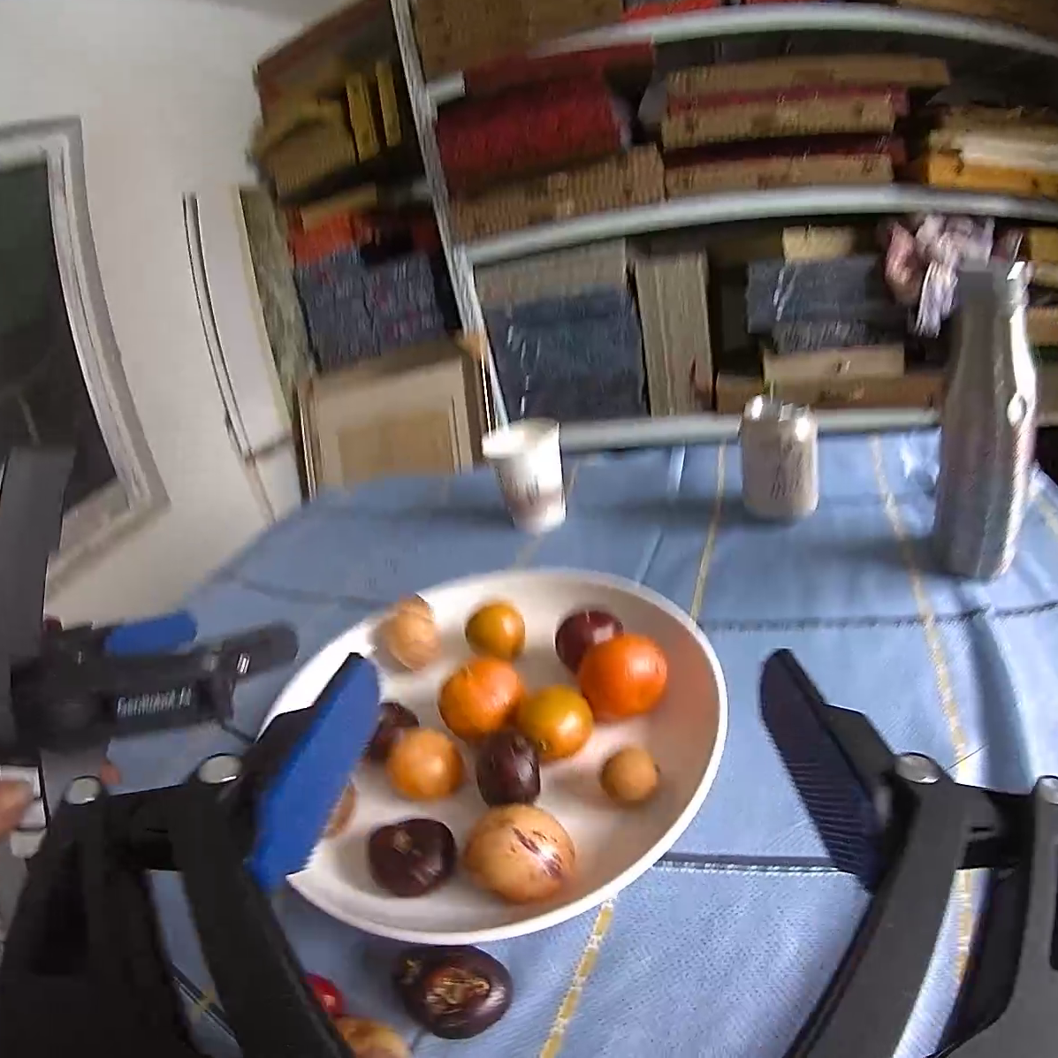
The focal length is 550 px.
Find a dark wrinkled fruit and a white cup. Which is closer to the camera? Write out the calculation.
Dark wrinkled fruit: pixel (408, 856), depth ~ 19.1 cm
White cup: pixel (521, 449), depth ~ 48.3 cm
Depths: 19.1 < 48.3
Closer: dark wrinkled fruit
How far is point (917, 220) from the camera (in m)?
0.942
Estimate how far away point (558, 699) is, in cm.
24.9
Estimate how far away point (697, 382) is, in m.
1.297
